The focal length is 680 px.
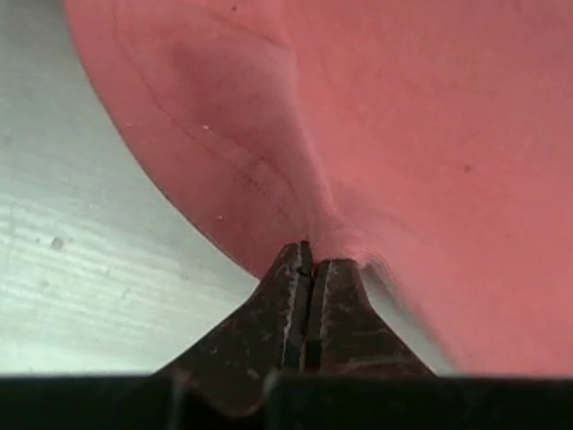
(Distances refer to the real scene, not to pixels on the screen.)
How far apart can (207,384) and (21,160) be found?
0.185 m

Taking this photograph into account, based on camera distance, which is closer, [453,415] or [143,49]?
[453,415]

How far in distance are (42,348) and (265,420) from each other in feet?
0.784

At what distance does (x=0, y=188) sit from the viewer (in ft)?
0.781

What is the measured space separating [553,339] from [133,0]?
1.098ft

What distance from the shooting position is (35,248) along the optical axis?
25.0 centimetres

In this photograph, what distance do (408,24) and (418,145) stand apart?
5.9 centimetres

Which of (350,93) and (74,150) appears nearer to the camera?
(74,150)

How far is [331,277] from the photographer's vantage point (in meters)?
0.121

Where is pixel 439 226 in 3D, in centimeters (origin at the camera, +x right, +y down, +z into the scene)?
(8.1, 0.6, 35.1)

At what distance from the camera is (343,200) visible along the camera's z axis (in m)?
0.302

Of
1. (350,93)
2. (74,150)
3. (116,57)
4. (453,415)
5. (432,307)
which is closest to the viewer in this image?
(453,415)

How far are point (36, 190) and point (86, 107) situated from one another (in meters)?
0.034

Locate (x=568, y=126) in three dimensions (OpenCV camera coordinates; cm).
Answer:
(17.1, -5.4, 39.4)

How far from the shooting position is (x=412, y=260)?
13.30 inches

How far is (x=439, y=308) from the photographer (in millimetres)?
356

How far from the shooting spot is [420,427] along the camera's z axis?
1.30 inches

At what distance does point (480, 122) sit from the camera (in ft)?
1.153

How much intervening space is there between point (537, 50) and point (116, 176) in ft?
0.789

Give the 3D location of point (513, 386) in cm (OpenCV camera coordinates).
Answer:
(1.2, 0.9, 3.4)

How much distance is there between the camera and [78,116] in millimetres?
245

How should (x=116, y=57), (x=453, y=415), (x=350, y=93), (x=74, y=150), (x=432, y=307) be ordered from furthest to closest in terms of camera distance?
(x=432, y=307) > (x=350, y=93) > (x=74, y=150) > (x=116, y=57) > (x=453, y=415)

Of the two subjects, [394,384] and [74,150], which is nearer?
[394,384]
